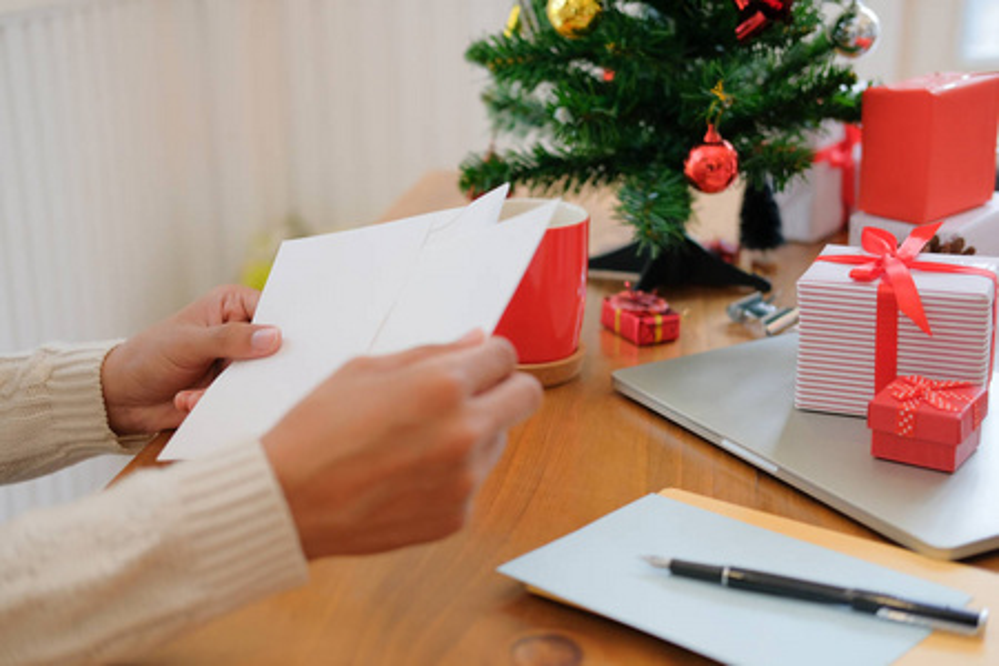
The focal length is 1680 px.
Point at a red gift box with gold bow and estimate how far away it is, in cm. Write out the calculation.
Position in the image: (926, 422)
Edge pixels: (869, 427), (984, 416)
Apparent size = sqrt((984 - 869)^2 + (427 - 416)^2) = 116 px
Physical size ≈ 5.4 cm
Depth = focal length * physical size / apparent size = 1680 * 5.4 / 116 = 78.2 cm
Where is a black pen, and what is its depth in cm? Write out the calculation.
Position in the image: (831, 596)
Edge pixels: (649, 560), (982, 622)
Apparent size = sqrt((982 - 649)^2 + (622 - 560)^2) = 339 px
Physical size ≈ 13.7 cm
Depth = focal length * physical size / apparent size = 1680 * 13.7 / 339 = 67.9 cm
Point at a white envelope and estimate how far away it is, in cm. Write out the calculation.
Position in the image: (365, 307)
Edge pixels: (160, 453), (556, 205)
Apparent size = sqrt((556 - 160)^2 + (453 - 205)^2) = 467 px
Physical size ≈ 21.9 cm
Depth = focal length * physical size / apparent size = 1680 * 21.9 / 467 = 78.8 cm
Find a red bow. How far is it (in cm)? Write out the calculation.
Position in the image: (897, 267)
Edge pixels: (882, 229), (926, 334)
Apparent size = sqrt((926 - 882)^2 + (334 - 229)^2) = 114 px
Physical size ≈ 5.6 cm
Depth = focal length * physical size / apparent size = 1680 * 5.6 / 114 = 82.5 cm
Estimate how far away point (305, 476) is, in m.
0.651
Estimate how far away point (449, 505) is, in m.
0.662
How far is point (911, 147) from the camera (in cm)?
98.9
